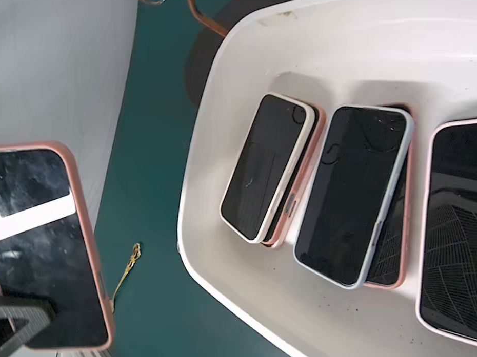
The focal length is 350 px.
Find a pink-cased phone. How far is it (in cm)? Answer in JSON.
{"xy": [56, 147], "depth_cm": 20.3}
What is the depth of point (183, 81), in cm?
54.7
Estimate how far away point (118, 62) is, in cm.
72.6
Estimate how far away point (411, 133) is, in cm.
27.4
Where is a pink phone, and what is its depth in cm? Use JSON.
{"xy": [19, 183], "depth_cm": 20.9}
